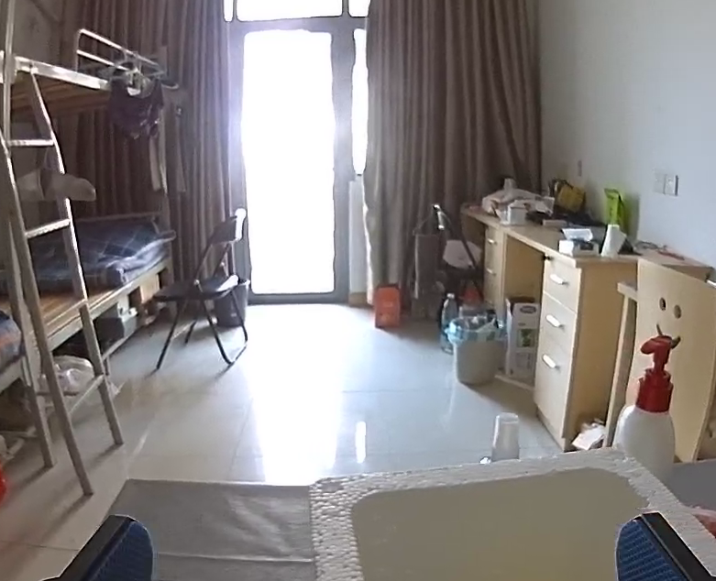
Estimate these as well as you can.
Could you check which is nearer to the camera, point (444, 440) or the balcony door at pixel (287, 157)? Pretty sure it's point (444, 440).
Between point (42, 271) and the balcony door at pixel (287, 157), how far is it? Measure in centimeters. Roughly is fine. Somewhere around 180 cm.
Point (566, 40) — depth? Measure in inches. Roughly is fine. Point (566, 40) sits about 120 in away.
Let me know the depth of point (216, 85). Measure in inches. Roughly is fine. That's 136 in.
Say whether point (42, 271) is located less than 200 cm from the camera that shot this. No.
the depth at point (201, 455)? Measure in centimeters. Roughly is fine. 198 cm, roughly.
